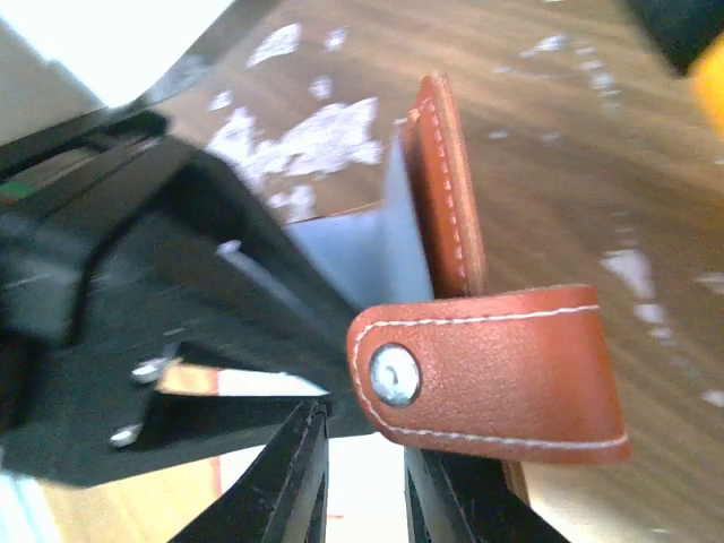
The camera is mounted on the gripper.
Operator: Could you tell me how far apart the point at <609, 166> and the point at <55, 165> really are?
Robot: about 13.0 centimeters
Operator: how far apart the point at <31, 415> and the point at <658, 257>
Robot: about 14.4 centimeters
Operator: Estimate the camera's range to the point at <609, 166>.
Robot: about 11.8 centimeters
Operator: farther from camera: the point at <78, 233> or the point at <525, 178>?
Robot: the point at <525, 178>
